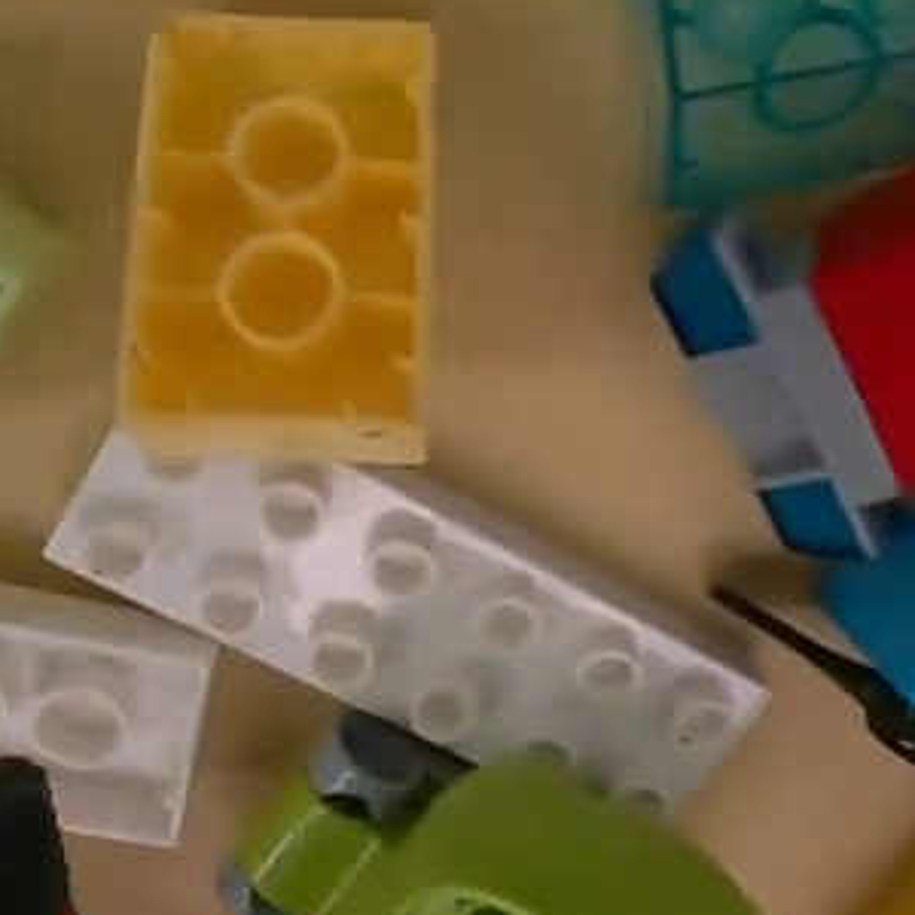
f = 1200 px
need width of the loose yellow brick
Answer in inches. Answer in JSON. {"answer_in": 1.2}
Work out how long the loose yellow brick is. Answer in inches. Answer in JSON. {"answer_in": 2.0}
